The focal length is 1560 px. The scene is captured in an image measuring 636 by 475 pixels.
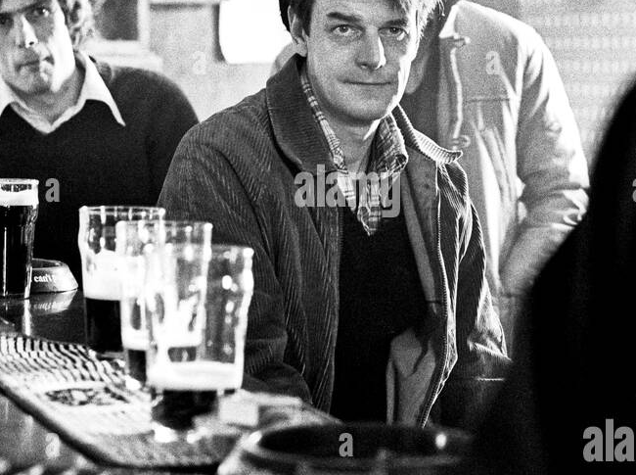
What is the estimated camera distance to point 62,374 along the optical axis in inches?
47.7

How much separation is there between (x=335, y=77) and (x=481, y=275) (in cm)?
30

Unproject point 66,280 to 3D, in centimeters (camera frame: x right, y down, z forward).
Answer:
(-28, 5, 177)

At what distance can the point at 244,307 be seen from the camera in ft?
3.66

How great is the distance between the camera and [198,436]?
1005 millimetres

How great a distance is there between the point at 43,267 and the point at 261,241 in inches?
10.7

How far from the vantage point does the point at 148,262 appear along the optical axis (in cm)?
113

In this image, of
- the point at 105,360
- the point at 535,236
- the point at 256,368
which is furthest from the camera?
the point at 535,236

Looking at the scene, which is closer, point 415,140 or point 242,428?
point 242,428

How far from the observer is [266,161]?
178cm

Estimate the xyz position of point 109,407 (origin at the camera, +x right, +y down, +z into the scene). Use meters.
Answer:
(-0.15, 0.12, 1.09)

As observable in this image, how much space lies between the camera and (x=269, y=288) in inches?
68.0

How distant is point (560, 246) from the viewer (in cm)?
59

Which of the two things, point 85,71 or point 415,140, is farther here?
point 85,71

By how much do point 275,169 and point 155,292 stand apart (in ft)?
2.22

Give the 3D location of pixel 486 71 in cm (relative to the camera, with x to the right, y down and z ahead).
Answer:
(27, -27, 249)

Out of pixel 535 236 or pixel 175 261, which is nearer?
pixel 175 261

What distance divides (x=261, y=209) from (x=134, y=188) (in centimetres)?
93

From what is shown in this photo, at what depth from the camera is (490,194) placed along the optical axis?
2.54 m

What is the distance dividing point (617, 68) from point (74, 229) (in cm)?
223

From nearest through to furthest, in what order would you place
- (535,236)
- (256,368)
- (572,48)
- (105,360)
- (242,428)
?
(242,428) < (105,360) < (256,368) < (535,236) < (572,48)

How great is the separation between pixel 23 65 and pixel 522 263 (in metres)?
0.87

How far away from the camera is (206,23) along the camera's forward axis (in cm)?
484
